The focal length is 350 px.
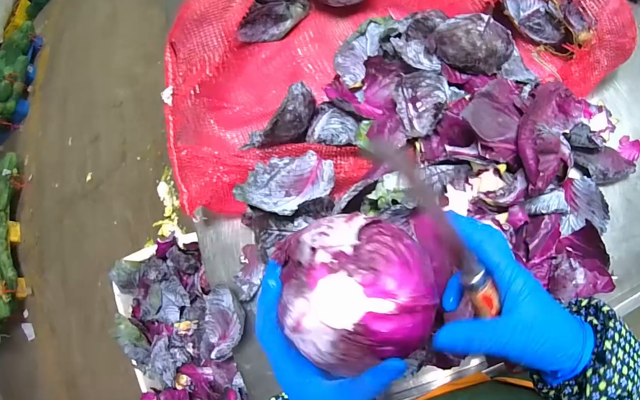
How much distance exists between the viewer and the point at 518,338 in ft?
0.593

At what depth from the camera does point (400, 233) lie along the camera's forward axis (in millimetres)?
230

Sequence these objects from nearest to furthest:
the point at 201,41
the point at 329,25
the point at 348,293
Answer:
the point at 348,293
the point at 201,41
the point at 329,25

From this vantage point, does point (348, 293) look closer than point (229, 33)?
Yes

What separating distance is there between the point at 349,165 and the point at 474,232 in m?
0.295

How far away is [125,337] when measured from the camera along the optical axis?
27.55 inches

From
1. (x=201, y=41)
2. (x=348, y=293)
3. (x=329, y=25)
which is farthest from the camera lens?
(x=329, y=25)

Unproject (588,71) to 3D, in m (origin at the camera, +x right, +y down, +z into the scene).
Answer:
(0.403, -0.214, 0.399)

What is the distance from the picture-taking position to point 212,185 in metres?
0.499

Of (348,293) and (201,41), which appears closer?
(348,293)

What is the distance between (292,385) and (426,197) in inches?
10.48

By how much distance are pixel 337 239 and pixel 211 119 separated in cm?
46.0

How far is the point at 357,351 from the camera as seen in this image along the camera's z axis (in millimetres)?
200

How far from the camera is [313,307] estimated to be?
0.204 metres

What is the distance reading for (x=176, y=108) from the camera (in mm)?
509

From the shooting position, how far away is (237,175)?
49.4 centimetres

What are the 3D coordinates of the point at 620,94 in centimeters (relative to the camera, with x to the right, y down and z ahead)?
(52.5, -21.1, 43.6)

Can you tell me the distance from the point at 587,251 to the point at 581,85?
25.9cm

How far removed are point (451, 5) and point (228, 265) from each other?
21.77 inches

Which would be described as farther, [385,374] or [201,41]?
[201,41]

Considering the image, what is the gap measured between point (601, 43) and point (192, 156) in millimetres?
641

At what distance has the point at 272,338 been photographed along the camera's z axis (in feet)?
0.760

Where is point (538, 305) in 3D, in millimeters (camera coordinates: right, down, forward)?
(148, 70, 197)
